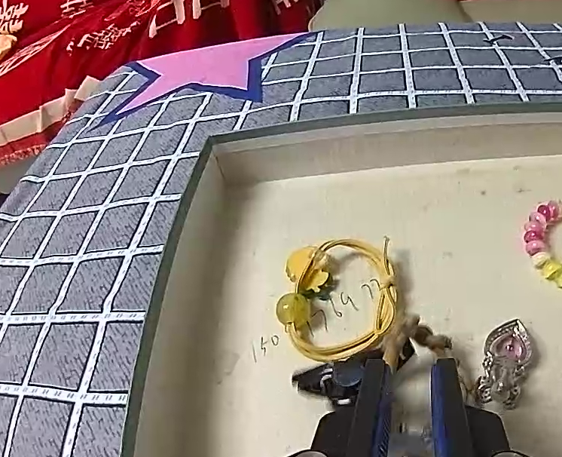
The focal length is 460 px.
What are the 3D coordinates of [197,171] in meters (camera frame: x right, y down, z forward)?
(-0.042, -0.028, 0.226)

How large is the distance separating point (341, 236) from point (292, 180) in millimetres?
53

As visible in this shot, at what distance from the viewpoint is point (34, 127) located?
0.98 meters

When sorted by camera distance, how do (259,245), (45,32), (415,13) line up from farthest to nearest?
1. (45,32)
2. (415,13)
3. (259,245)

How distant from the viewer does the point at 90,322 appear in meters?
0.22

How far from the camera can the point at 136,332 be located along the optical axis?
205 millimetres

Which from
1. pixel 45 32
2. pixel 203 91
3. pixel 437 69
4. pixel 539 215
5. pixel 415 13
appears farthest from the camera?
pixel 45 32

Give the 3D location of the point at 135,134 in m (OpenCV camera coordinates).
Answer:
(-0.115, -0.071, 0.346)

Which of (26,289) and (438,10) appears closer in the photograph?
(26,289)

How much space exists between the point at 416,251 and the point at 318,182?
0.237 ft

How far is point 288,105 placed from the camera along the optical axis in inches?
12.53

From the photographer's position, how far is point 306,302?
0.587 ft

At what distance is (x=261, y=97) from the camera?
0.34m

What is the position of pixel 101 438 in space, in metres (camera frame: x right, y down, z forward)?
(-0.080, 0.082, 0.170)

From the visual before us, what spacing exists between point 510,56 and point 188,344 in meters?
0.32

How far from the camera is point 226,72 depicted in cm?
39.5

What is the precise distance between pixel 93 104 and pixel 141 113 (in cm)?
7.7

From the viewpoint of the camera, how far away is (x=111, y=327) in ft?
0.69

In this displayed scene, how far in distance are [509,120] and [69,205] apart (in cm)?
28.0

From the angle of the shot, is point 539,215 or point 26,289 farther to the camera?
point 26,289

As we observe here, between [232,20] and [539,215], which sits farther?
[232,20]

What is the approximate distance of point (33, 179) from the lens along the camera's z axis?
0.34 metres

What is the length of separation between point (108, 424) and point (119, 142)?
0.750ft
